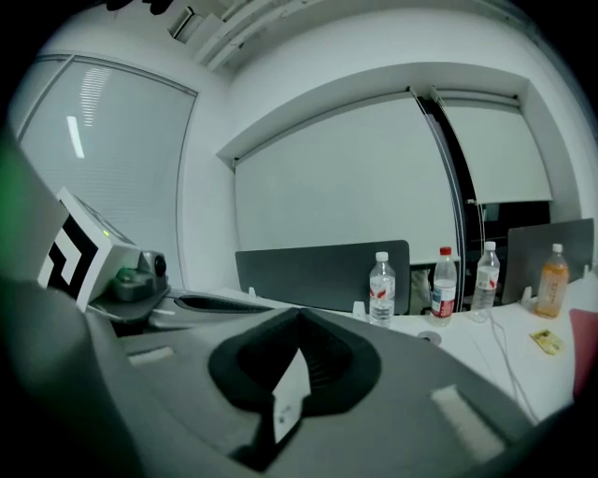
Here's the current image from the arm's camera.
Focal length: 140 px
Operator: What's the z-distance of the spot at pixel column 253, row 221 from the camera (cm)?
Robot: 93.4 cm or so.
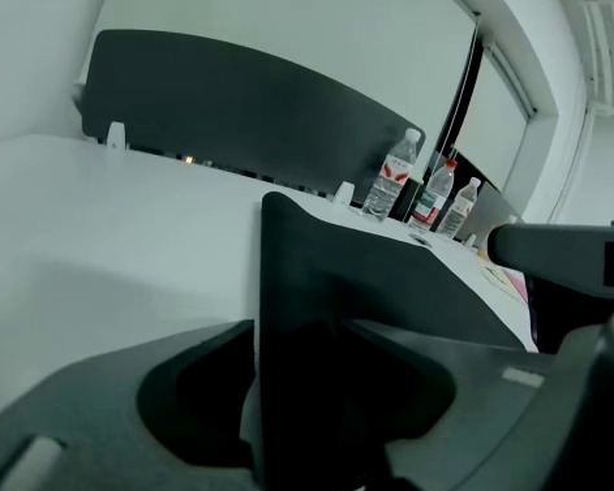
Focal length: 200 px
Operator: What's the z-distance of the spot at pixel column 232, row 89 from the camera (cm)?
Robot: 28.9 cm or so.
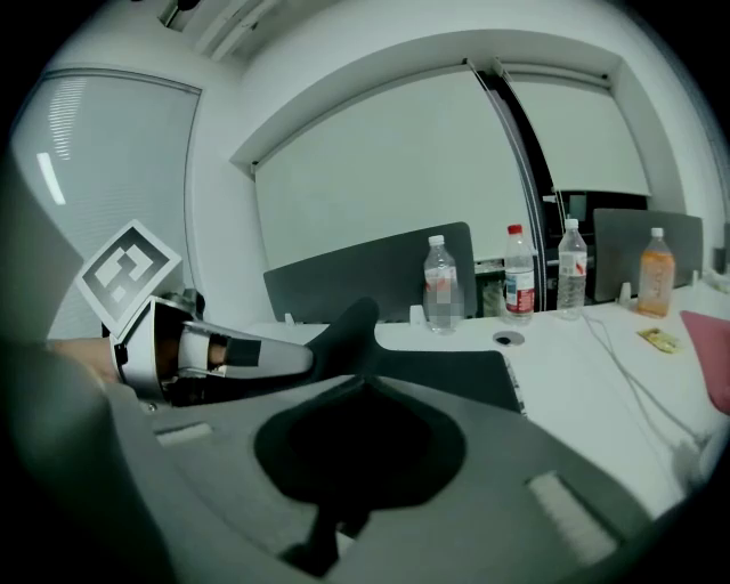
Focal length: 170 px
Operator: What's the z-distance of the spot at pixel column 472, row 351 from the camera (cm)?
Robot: 28.9 cm or so.
